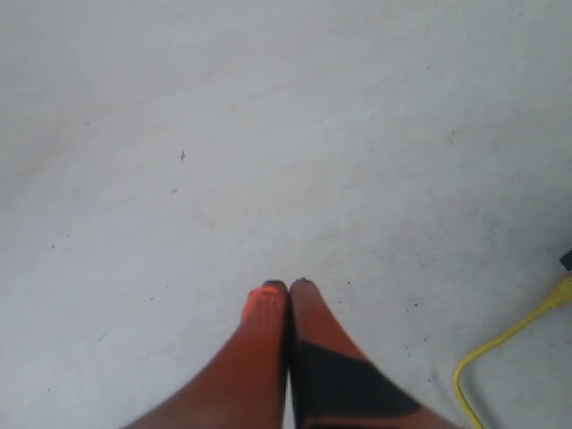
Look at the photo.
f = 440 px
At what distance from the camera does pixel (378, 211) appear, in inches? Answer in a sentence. The distance between the lens and pixel (378, 211) is 12.3 inches.
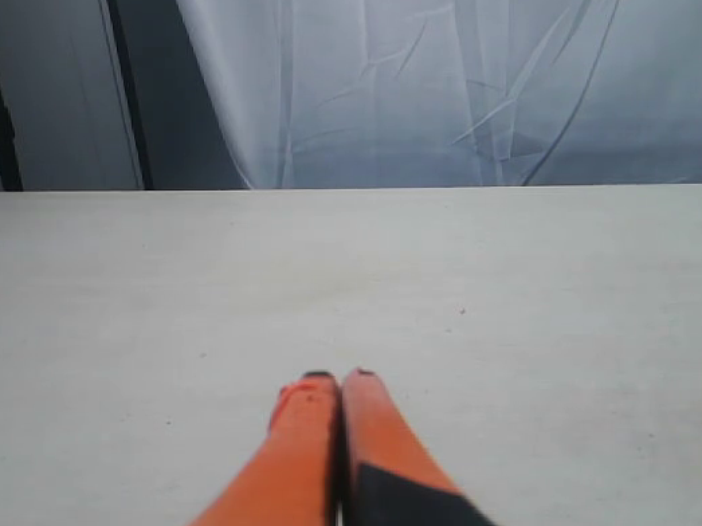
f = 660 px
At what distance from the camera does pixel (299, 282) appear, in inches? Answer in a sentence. The distance between the lens and pixel (299, 282) is 20.8 inches.
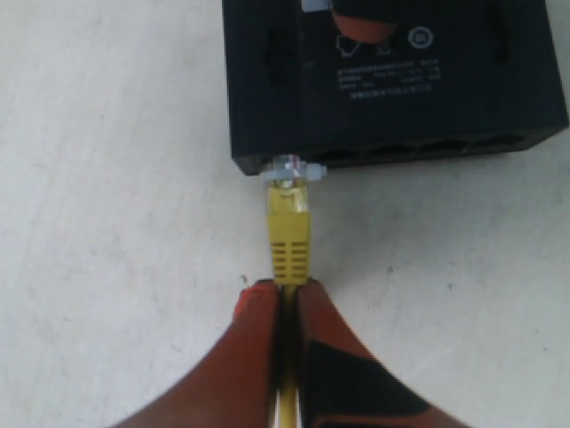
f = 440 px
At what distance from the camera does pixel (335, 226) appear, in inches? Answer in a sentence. The distance between the lens and pixel (335, 226) is 5.4 inches.
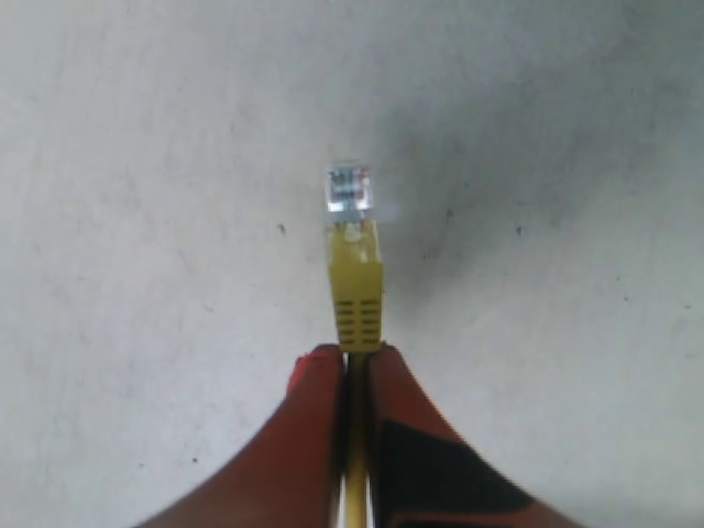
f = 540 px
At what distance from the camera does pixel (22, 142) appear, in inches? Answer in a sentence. The distance between the lens and pixel (22, 142) is 6.0 inches.
